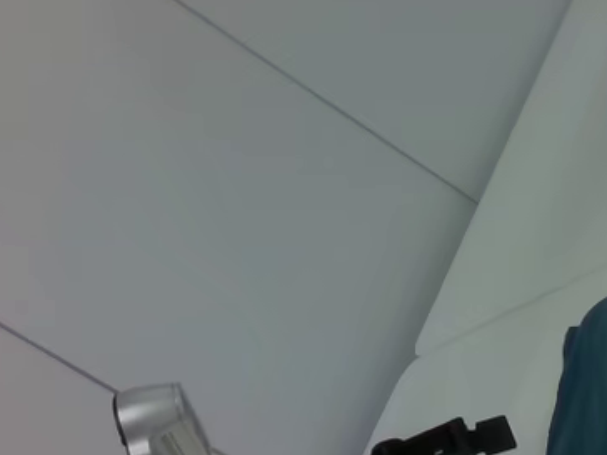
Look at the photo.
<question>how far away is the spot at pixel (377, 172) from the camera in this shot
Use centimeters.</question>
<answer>113.7 centimeters</answer>
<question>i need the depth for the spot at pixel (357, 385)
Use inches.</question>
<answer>42.6 inches</answer>
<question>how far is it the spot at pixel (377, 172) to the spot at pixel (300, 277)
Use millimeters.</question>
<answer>154 millimeters</answer>
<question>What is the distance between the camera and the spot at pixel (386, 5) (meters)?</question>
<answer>1.176 meters</answer>
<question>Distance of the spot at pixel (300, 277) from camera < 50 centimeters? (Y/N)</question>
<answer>N</answer>
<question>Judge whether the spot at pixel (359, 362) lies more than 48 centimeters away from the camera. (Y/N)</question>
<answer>Y</answer>
